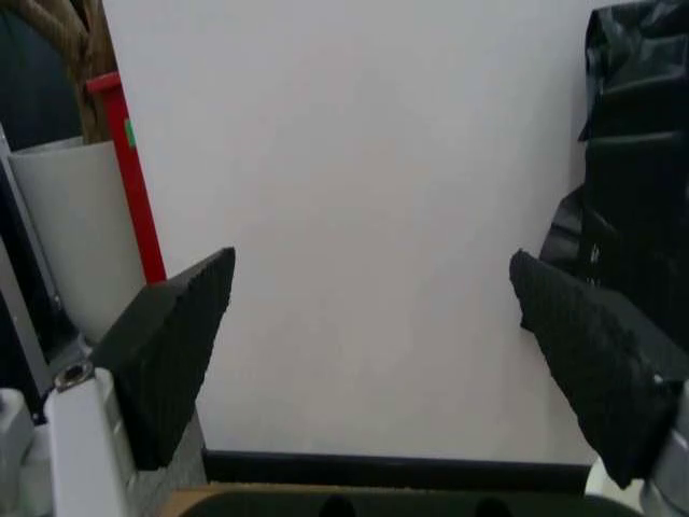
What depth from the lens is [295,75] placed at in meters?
0.41

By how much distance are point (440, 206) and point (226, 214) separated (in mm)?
269

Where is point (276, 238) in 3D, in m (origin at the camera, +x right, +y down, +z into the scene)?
(-0.086, -0.021, 0.452)

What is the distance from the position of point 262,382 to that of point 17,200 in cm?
89.7

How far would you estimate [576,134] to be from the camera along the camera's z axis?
0.37 metres

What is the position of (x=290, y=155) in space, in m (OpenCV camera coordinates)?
(-0.064, -0.095, 0.425)

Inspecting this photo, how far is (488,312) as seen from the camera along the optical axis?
41.7cm

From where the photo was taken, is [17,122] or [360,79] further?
[17,122]

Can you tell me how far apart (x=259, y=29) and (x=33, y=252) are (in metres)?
0.96

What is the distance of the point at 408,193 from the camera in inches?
16.39

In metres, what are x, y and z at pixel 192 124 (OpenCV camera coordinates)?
(-0.190, -0.128, 0.439)

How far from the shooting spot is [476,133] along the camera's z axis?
389 millimetres

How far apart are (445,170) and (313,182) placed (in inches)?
6.15

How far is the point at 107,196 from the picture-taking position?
767 mm

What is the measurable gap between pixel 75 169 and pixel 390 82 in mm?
725

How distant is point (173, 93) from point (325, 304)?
280 millimetres

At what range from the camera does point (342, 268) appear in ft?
1.47

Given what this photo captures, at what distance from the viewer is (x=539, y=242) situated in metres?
0.40

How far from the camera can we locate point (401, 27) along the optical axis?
0.38 meters

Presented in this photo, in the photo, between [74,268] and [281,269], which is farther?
[74,268]
